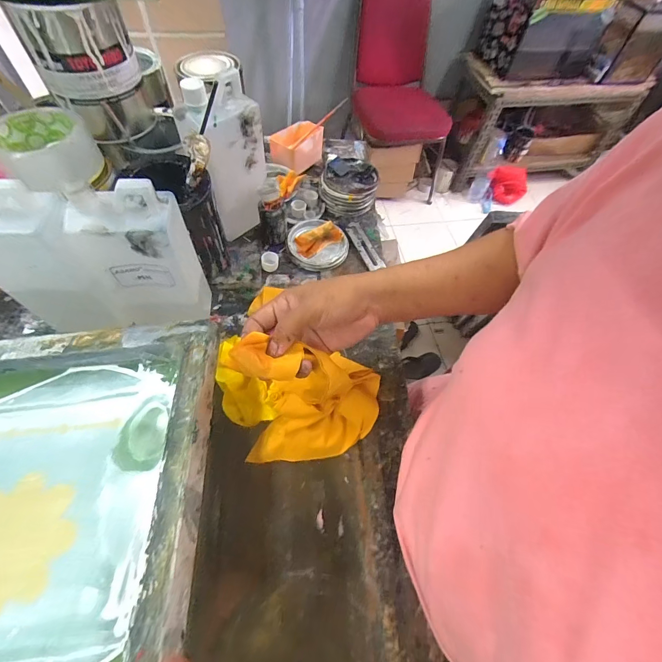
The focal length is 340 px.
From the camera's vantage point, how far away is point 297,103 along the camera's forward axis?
181.4 cm

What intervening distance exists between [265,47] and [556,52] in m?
1.41

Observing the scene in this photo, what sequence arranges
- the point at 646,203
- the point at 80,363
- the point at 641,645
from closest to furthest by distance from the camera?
the point at 641,645, the point at 646,203, the point at 80,363

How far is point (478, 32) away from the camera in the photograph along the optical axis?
1.61 m

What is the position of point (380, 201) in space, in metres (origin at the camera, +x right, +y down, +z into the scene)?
(0.269, -0.703, 1.821)

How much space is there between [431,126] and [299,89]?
71.6 cm

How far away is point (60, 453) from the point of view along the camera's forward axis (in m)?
0.36

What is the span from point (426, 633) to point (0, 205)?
22.51 inches

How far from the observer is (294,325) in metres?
0.32

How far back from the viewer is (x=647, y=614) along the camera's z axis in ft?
0.51

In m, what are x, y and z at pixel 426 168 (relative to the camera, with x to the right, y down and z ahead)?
(0.562, -0.957, 1.965)

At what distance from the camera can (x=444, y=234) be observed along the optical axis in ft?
6.19

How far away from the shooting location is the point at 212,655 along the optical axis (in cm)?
43.7

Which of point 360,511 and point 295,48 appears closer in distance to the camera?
point 360,511

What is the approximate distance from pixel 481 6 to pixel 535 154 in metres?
0.96

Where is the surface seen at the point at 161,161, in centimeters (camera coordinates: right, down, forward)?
(-21.4, -21.6, 42.8)

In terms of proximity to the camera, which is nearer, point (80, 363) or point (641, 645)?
point (641, 645)

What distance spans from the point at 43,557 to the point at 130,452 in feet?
0.33

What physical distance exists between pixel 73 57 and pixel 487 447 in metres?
0.54

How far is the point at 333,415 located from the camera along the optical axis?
16.98 inches

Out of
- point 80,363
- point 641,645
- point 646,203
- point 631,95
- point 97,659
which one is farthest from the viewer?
point 631,95

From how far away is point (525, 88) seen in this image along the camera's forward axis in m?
1.68

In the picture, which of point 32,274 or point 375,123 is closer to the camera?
point 32,274
